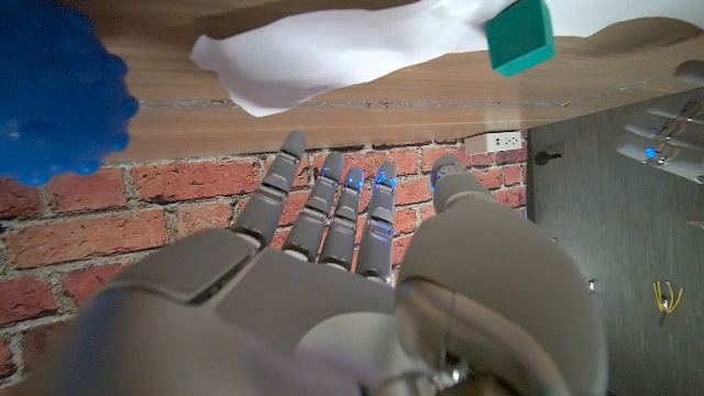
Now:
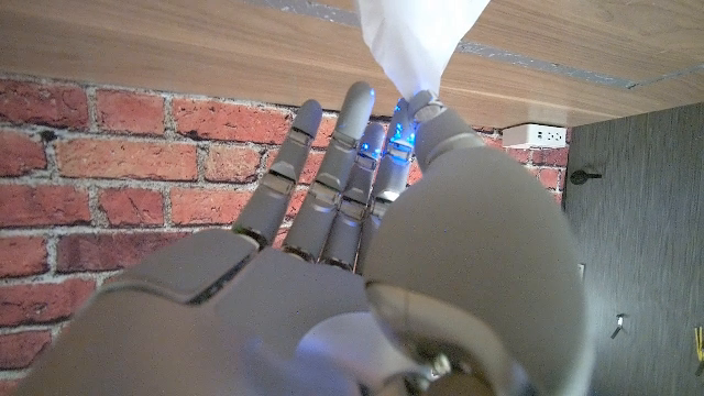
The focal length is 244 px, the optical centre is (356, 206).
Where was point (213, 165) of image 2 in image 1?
[184, 226]
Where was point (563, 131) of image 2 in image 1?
[519, 134]
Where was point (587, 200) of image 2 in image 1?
[552, 179]
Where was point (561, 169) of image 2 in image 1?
[523, 165]
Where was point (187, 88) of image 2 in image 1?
[147, 156]
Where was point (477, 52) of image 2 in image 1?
[425, 105]
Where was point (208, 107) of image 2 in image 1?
[171, 169]
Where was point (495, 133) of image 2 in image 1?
[458, 143]
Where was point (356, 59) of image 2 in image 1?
[313, 122]
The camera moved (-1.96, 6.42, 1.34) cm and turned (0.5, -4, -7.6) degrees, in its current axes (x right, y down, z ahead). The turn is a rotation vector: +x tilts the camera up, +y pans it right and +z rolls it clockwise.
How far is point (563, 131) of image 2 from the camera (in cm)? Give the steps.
Match in image 1: (519, 134)
Lens distortion: small
Without the rotation = (519, 134) rotated by (-0.5, 4, 7.6) degrees = (553, 157)
Disparity in y = 157 − 131 = 26 px
Pixels from centre = 157 − 206 = -49 px
Depth = (focal length × move down − pixels from centre × move ahead) ÷ disparity = (244 × 6.42 − (-49) × 1.34) ÷ 26 = (1566.48 − (-65.66)) ÷ 26 = 1632.14 ÷ 26 = 62.8 cm
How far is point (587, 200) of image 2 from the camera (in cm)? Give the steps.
Match in image 1: (552, 179)
Lens distortion: small
Without the rotation = (552, 179) rotated by (-0.5, 4, 7.6) degrees = (583, 208)
Disparity in y = 208 − 200 = 8 px, too small to triangulate
Depth by eye ≈ 157.9 cm
